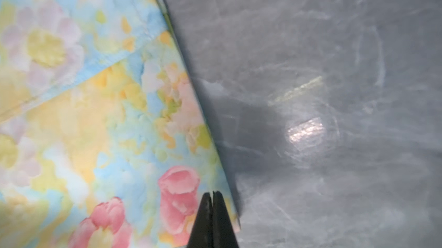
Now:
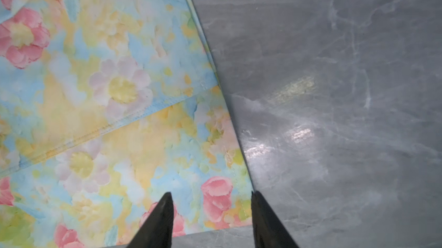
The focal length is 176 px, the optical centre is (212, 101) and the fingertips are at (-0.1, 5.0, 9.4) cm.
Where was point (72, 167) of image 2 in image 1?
out of view
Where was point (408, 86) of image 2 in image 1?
out of view
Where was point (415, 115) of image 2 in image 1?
out of view
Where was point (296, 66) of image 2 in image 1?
[269, 28]
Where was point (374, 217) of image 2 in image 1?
[393, 244]
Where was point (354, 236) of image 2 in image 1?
out of view
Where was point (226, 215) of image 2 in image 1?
[190, 222]
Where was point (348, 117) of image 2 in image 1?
[350, 101]
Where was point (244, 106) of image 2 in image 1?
[201, 91]
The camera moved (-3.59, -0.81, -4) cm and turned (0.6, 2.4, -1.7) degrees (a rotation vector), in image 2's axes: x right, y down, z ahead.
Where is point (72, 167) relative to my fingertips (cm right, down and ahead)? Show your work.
In image 1: out of view, so can't triangulate
Estimated depth ~ 17.3 cm
Right of the camera ~ -13.7 cm
Down from the camera ~ 6.1 cm
From the fingertips = (right, down, depth) - fingertips = (-13.7, 6.1, 17.3) - (-0.1, 5.0, 9.4) = (-13.6, 1.1, 7.9) cm
Is that point where the fingertips would close? no
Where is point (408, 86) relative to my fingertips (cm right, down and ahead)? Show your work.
In image 1: out of view, so can't triangulate
Estimated depth ~ 12.2 cm
Right of the camera = (x - centre x) * depth / focal length = (408 - 212) * 12.2 / 176 = 13.6 cm
Down from the camera = (y - centre y) * depth / focal length = (86 - 101) * 12.2 / 176 = -1.0 cm
From the fingertips = (right, down, depth) - fingertips = (13.6, -1.0, 12.2) - (-0.1, 5.0, 9.4) = (13.7, -6.0, 2.8) cm
Is that point where the fingertips would close? no
